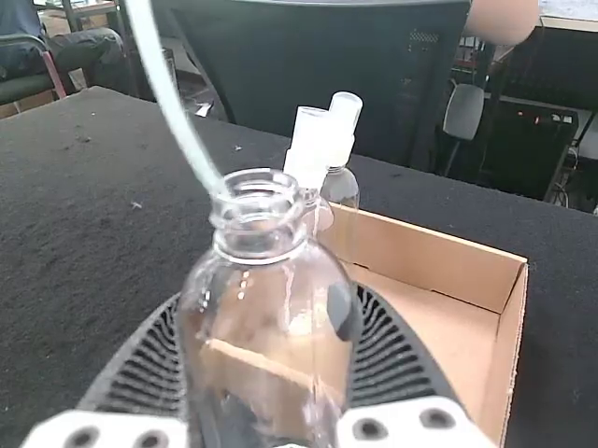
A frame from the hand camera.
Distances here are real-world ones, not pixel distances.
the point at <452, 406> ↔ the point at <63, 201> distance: 49cm
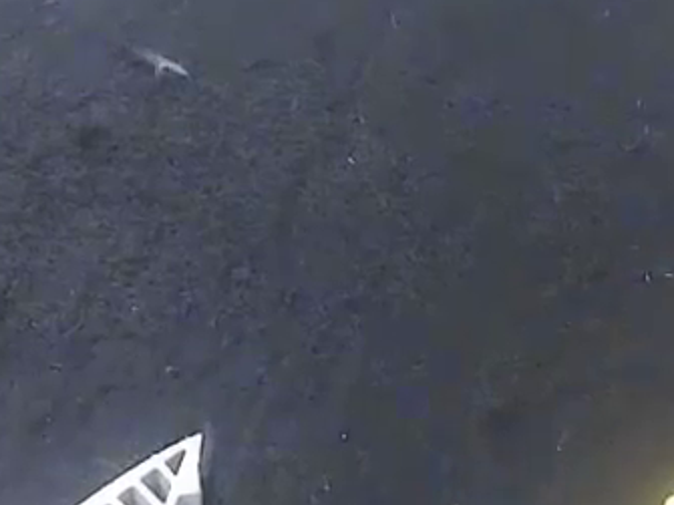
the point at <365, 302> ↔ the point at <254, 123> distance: 6cm
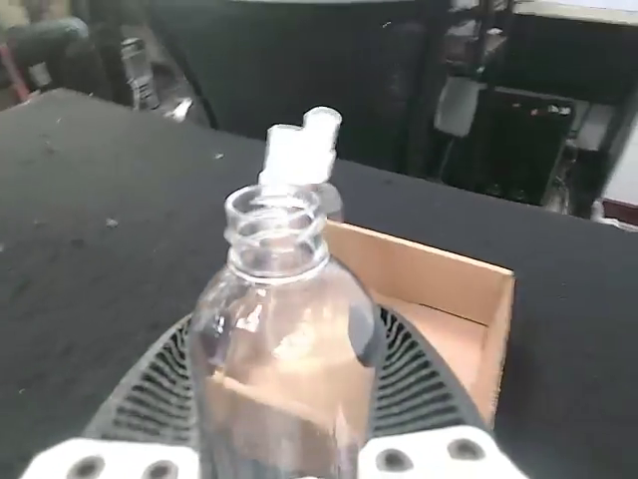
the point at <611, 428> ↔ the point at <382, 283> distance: 16cm
